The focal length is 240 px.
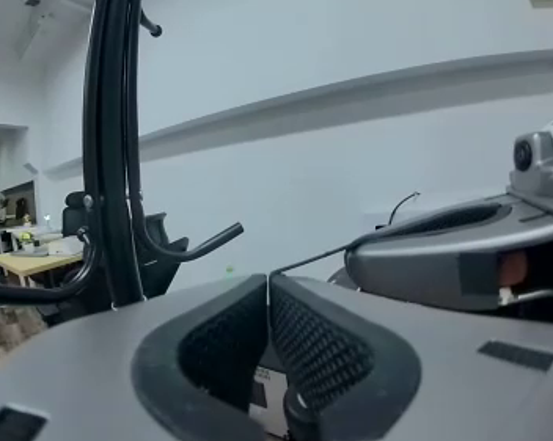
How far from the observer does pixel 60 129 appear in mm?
1880

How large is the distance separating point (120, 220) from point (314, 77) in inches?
38.66

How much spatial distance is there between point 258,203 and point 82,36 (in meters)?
2.627

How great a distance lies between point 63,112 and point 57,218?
1368mm

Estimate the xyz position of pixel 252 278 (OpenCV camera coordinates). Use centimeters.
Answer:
(-1.1, 2.7, 11.1)

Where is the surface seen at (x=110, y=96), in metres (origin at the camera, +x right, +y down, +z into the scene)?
(-0.158, -0.110, 0.173)

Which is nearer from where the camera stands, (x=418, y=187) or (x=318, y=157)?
(x=418, y=187)

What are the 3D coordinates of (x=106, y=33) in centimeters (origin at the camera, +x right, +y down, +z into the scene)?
(-17.2, -17.7, 15.3)

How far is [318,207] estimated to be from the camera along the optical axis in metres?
1.149

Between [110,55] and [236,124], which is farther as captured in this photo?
[236,124]

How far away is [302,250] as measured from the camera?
1.228 meters

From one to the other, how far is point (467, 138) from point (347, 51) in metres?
0.642

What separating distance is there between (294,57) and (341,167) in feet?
1.828

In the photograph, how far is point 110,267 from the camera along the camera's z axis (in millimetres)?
200

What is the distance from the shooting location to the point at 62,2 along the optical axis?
43.26 inches

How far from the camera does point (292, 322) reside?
0.099 meters

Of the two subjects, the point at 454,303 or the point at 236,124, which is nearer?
the point at 454,303

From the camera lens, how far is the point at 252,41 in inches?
37.47

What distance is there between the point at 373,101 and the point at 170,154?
127.1cm

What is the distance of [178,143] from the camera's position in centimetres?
140.9

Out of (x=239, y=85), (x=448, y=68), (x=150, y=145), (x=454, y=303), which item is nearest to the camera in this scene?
(x=454, y=303)

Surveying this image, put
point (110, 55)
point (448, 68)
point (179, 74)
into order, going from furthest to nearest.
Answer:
point (179, 74) > point (448, 68) > point (110, 55)

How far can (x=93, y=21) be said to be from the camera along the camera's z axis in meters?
0.141
